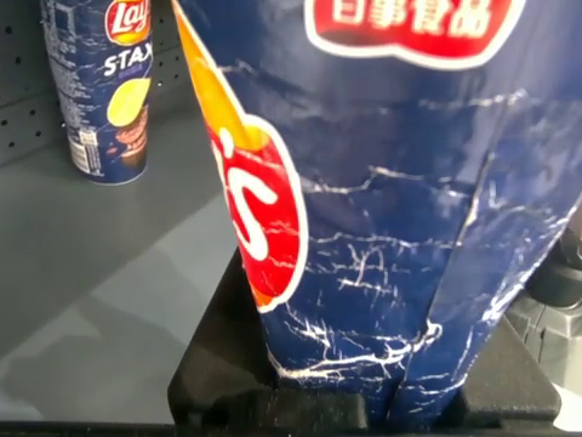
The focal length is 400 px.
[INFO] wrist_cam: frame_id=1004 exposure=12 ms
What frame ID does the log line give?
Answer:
The log line gives a frame ID of 1004.
Are the camera and the spot at pixel (x=15, y=239) less than 45 centimetres apart? Return a boolean.
Answer:
true
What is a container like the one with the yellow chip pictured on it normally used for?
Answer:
It is normally used for storing and protecting stacked potato chips.
what is distance of the spot at pixel (x=285, y=350) to the camera
Measure in cm. A rough figure will do. Just the number.
Answer:
7
i need the depth for the spot at pixel (x=78, y=169)
Measure in cm. A rough figure will do. Just the number.
Answer:
39
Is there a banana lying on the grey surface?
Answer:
No, there is no banana on the grey surface.
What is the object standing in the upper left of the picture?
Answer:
It is a dark blue canister of Lay's Stax chips.
Depth order question: does the can @ (x=404, y=182) come after the spot at pixel (x=1, y=75) going away from the camera? Return a boolean.
Answer:
false
